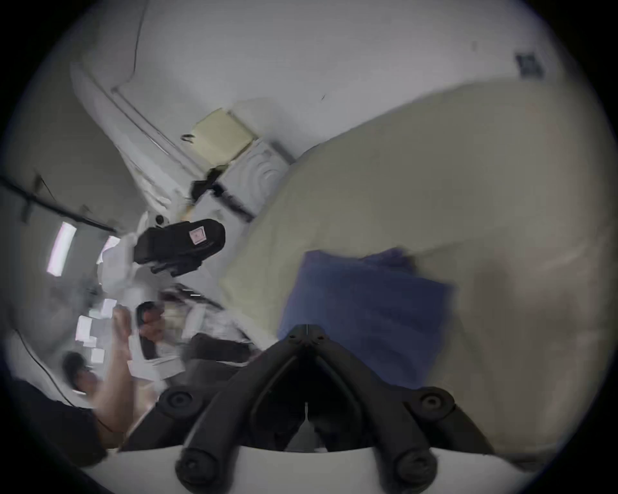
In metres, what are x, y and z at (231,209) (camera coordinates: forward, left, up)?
(1.131, 0.515, 0.250)

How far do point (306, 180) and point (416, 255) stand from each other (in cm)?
64.3

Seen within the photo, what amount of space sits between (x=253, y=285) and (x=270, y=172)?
41.44 inches

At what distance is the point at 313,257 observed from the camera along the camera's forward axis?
0.383 meters

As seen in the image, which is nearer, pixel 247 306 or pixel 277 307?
pixel 277 307

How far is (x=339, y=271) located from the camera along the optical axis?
303 millimetres

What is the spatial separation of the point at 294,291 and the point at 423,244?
248 millimetres

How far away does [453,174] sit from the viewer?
0.796ft

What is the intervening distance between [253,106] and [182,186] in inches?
45.44

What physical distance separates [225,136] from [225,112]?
274 millimetres

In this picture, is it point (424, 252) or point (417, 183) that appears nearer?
point (424, 252)

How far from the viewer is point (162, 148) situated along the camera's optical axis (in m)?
1.435

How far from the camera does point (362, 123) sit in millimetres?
965

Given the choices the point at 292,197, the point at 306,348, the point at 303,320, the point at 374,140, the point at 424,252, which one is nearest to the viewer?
the point at 306,348

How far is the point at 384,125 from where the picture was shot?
0.635 metres

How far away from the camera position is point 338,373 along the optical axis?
6.1cm

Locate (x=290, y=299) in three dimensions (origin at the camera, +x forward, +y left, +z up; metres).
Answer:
(0.355, 0.037, -0.104)

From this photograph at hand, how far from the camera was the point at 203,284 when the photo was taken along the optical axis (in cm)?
102.4

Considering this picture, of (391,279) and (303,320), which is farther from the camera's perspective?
(303,320)

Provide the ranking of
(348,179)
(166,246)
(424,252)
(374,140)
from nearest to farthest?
(166,246)
(424,252)
(348,179)
(374,140)

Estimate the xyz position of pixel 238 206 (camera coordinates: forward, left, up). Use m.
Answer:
(1.200, 0.495, 0.283)

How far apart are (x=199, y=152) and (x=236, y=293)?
1407 millimetres

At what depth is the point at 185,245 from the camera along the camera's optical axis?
0.581ft
